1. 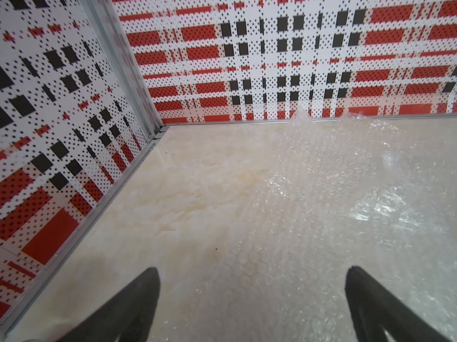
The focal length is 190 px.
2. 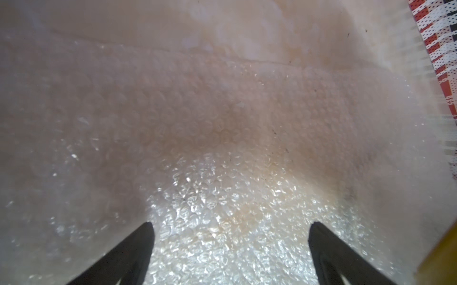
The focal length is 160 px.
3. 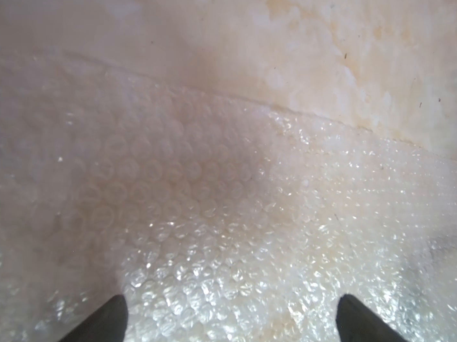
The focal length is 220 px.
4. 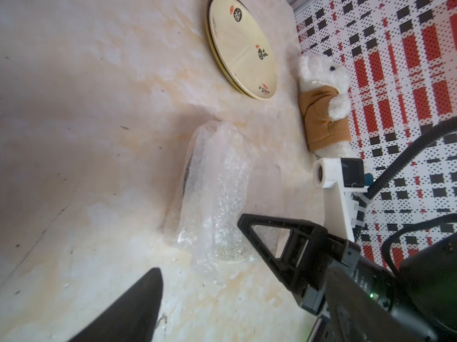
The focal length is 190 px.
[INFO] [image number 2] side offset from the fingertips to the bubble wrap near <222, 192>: Left 0.007 m
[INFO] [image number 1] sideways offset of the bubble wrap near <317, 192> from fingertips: Right 0.092 m
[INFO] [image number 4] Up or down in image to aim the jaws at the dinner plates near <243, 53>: Up
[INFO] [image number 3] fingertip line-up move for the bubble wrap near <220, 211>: Left 0.006 m, up 0.018 m
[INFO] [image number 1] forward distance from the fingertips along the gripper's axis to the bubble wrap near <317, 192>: 0.165 m
